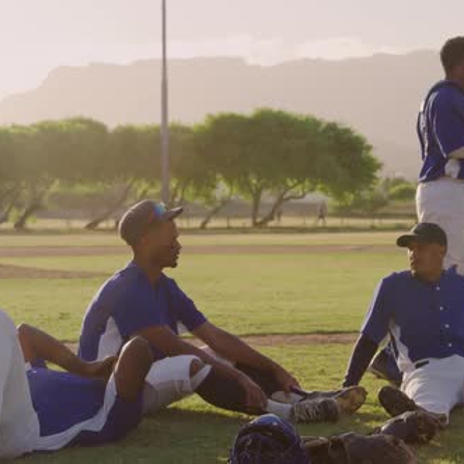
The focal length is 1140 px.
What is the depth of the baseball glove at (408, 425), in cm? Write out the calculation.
Edge pixels: (383, 424), (441, 430)
True span ≈ 33.2 cm
Apparent span = √((441 - 383)² + (430 - 424)²) = 58 px
Distance = focal length · true span / apparent span = 1140 · 33.2 / 58 = 652.6 cm
